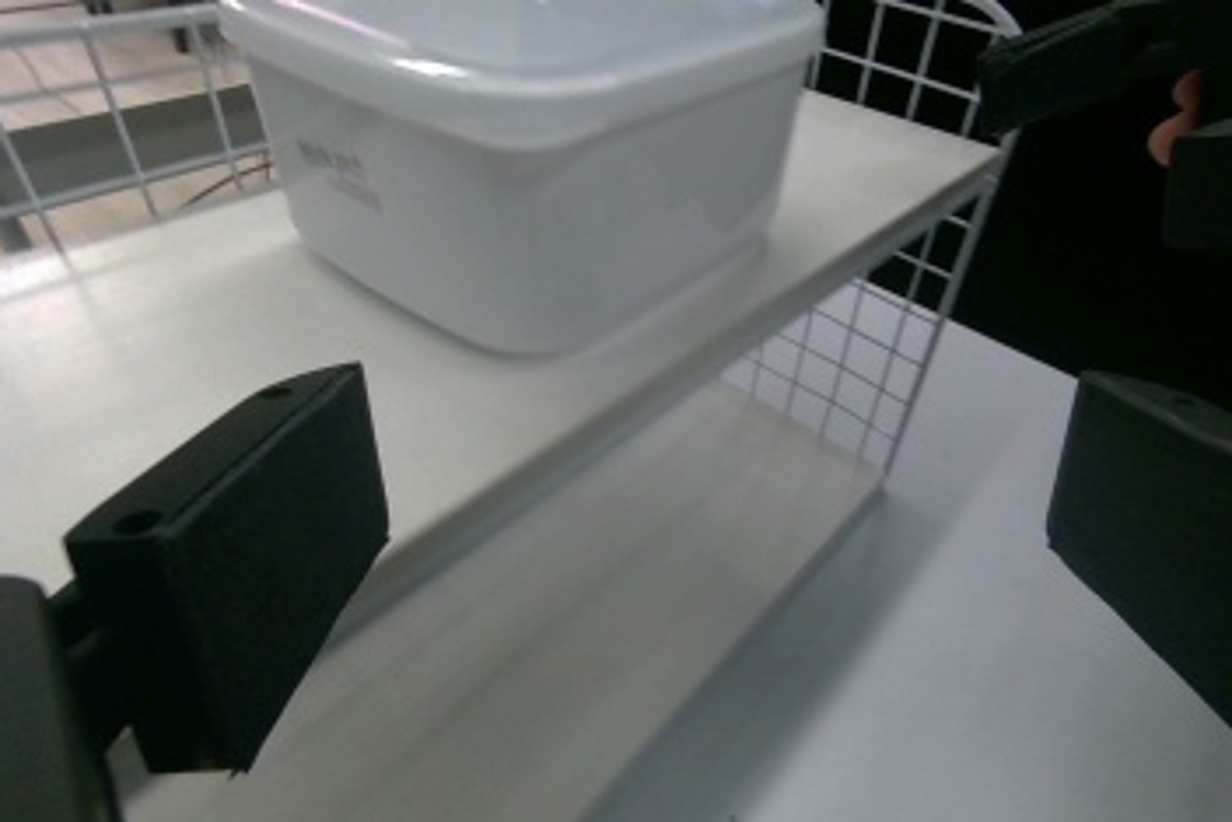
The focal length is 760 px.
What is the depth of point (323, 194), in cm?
19.0
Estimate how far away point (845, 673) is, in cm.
35.0
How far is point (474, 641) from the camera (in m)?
0.330
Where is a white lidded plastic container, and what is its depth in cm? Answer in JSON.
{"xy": [526, 148], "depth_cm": 14.2}
